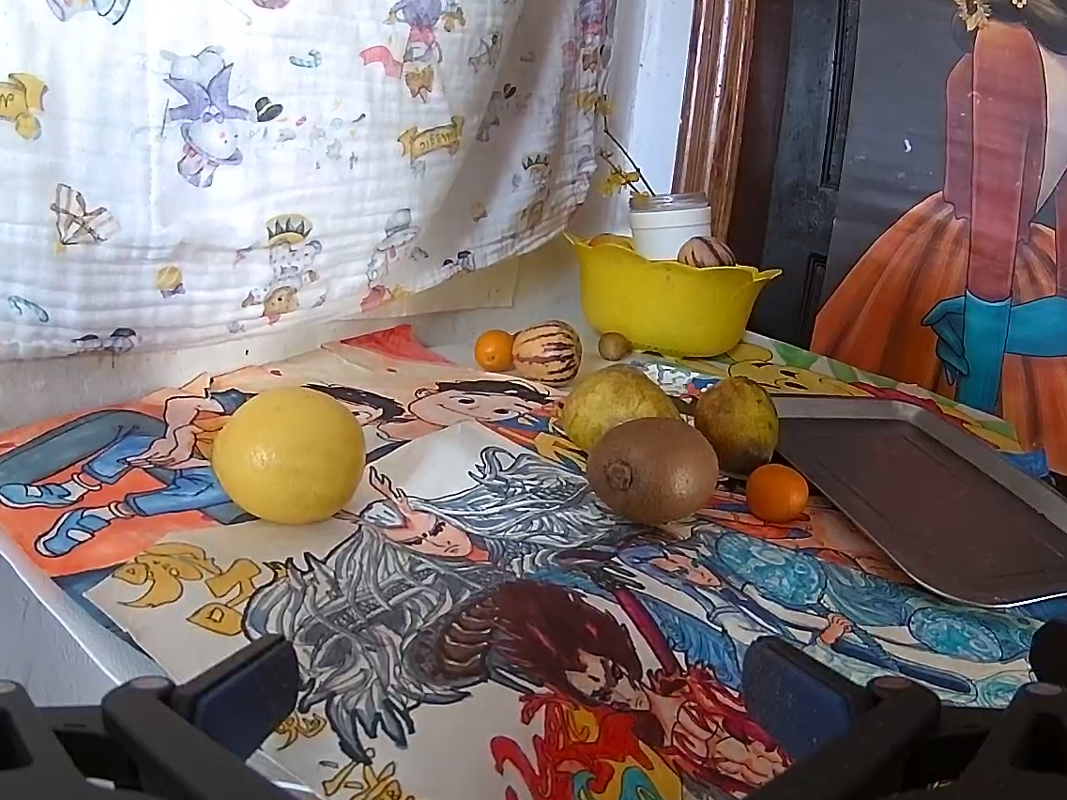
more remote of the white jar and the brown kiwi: The white jar
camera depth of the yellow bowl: 62.1 cm
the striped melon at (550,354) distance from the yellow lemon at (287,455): 27.9 cm
